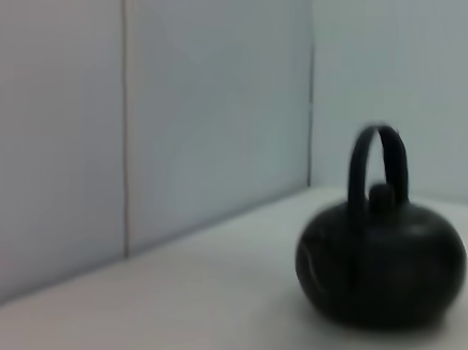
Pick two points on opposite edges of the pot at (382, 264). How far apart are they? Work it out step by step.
Physical size ≈ 11.4 cm
Opposite edges: (331, 205), (463, 283)
Apparent size = √((463 − 331)² + (283 − 205)²) = 153 px
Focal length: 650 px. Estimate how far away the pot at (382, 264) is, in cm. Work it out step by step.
Distance = focal length × physical size / apparent size = 650 × 11.4 / 153 = 48.4 cm
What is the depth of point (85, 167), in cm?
61.3
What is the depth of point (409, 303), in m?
0.472
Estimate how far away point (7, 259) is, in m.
0.551
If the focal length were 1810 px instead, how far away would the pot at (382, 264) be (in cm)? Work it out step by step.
Distance = focal length × physical size / apparent size = 1810 × 11.4 / 153 = 134.9 cm
